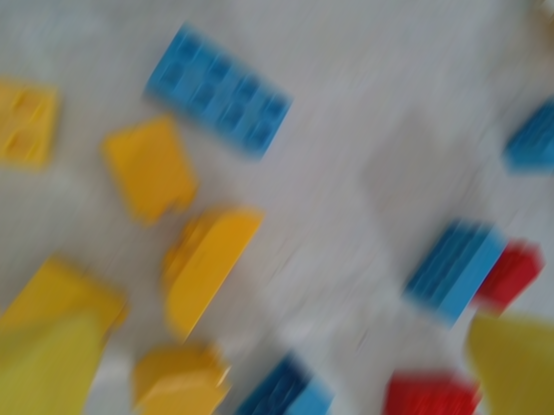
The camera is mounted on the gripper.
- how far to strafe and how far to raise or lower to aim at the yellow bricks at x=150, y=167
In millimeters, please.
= left by 59, up by 10
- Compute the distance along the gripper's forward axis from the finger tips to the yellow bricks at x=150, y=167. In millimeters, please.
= 86
